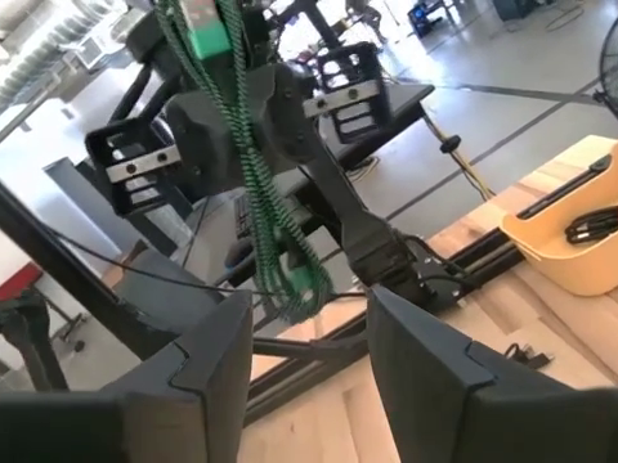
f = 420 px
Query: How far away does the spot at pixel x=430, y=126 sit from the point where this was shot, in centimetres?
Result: Roughly 127.4 centimetres
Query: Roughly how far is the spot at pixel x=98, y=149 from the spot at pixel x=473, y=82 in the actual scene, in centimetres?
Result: Roughly 415.5 centimetres
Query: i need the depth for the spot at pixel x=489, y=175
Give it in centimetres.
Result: Roughly 253.0 centimetres
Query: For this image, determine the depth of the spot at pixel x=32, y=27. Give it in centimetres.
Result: Roughly 369.0 centimetres
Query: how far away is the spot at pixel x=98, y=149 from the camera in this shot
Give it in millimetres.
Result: Roughly 247 millimetres
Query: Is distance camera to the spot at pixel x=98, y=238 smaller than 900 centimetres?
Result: Yes
